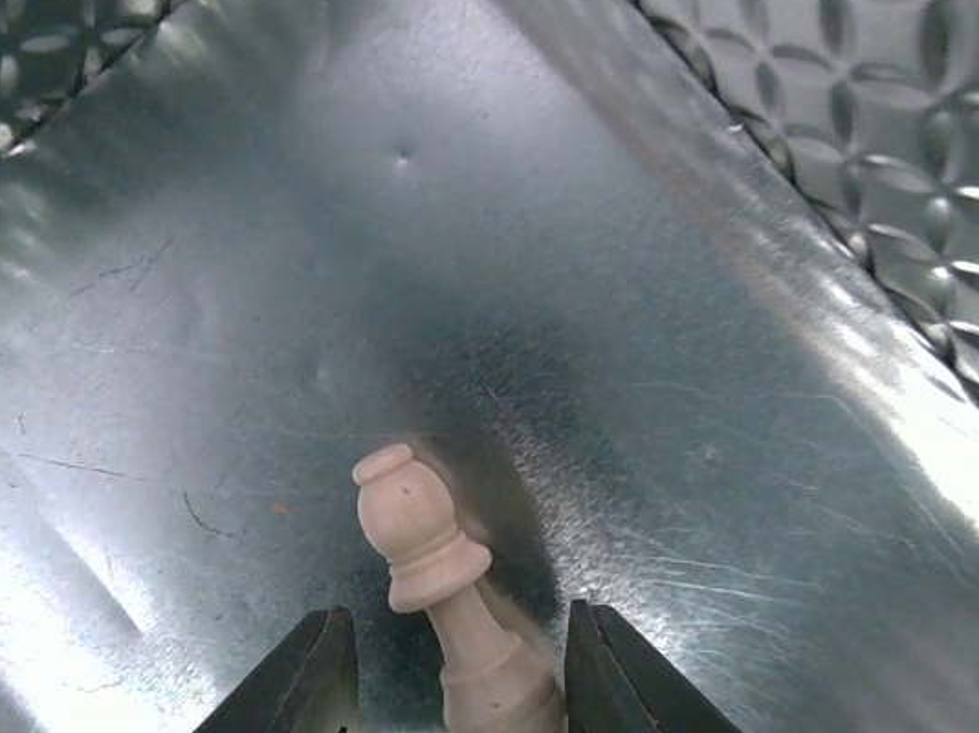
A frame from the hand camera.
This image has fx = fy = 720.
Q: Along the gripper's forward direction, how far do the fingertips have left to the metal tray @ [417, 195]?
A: around 3.9 cm
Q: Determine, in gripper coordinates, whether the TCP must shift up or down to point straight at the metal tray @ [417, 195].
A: up
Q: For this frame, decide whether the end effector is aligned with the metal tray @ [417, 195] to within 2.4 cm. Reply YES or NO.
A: NO
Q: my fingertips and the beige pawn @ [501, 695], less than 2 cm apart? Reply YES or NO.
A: YES
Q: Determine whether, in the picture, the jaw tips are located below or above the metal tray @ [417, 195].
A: below
